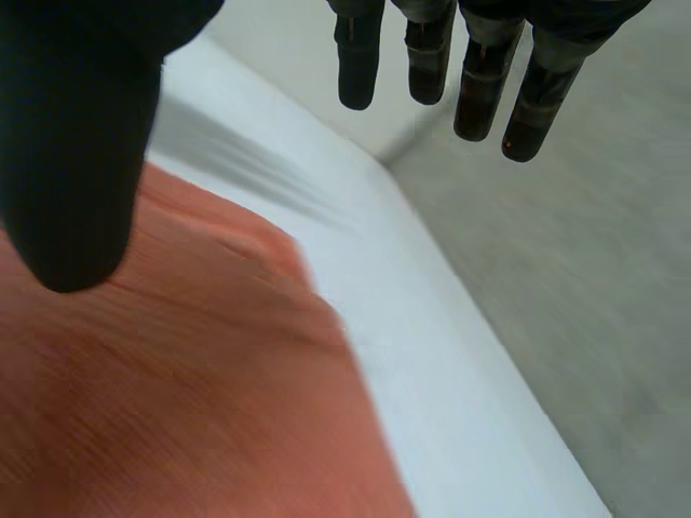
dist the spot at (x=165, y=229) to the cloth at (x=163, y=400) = 11.0 cm
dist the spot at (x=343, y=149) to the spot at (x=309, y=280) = 43.5 cm
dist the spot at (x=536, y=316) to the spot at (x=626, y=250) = 14.9 cm
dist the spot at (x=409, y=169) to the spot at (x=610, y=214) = 37.0 cm
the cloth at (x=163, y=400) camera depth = 18.4 cm
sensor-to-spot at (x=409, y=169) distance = 85.1 cm
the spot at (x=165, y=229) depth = 25.5 cm
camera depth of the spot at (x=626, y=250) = 57.1 cm
